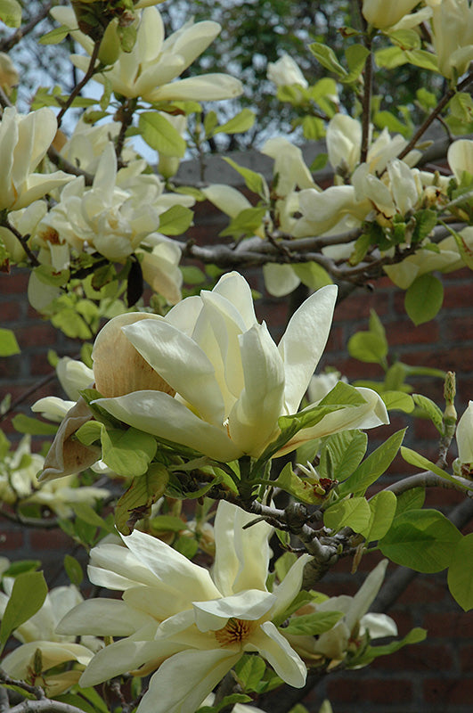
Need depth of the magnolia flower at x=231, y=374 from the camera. Roughly 56.2 centimeters from the viewpoint.
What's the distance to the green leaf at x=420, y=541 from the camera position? Approximately 64.2 centimeters.
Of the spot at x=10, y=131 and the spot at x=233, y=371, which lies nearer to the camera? It looks like the spot at x=233, y=371 is nearer.
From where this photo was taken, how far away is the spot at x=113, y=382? Approximately 56.9 centimeters.
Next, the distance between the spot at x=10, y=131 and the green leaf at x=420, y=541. The distance is about 34.8 centimeters.
